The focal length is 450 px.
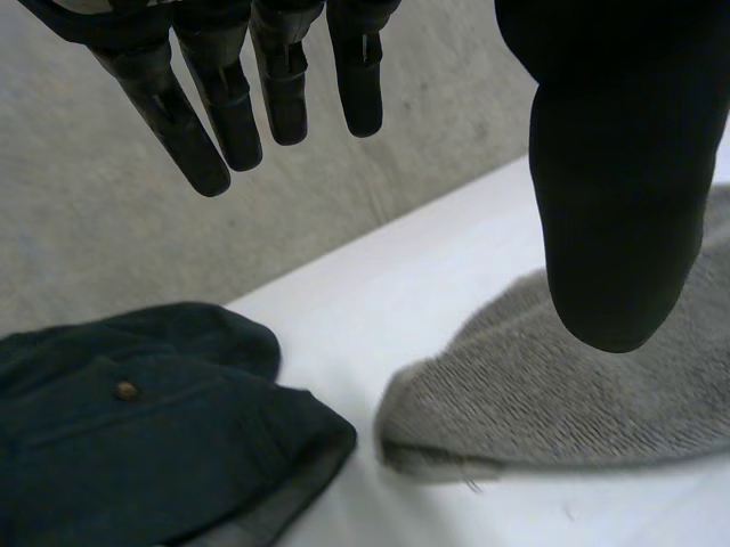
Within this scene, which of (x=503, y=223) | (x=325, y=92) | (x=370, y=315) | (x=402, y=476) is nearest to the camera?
(x=402, y=476)

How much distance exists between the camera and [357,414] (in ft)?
1.01

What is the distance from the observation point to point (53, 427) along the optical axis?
10.30 inches

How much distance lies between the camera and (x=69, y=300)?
562 mm

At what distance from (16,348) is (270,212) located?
13.66 inches

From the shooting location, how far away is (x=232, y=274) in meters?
0.63

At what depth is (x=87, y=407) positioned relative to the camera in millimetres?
279

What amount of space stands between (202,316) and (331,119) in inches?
13.09

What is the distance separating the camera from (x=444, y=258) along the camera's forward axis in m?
0.49

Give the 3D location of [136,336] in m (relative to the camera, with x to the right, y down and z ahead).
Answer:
(-0.200, 0.052, 0.388)

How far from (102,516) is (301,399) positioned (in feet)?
0.40

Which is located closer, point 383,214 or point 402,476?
point 402,476

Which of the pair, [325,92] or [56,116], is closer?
[56,116]

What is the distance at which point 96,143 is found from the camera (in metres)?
0.53

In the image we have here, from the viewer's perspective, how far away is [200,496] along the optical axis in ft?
0.80

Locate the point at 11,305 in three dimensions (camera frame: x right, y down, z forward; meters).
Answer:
(-0.431, 0.035, 0.540)

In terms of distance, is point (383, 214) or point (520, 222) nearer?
point (520, 222)

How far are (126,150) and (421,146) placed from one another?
0.41 m

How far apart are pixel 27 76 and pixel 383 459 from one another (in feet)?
1.83

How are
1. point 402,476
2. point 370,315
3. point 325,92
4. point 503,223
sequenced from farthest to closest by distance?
point 325,92 → point 503,223 → point 370,315 → point 402,476

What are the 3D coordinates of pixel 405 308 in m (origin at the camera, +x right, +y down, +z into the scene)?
(0.037, 0.029, 0.423)

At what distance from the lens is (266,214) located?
63.0 centimetres

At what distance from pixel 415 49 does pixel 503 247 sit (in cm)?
36.4
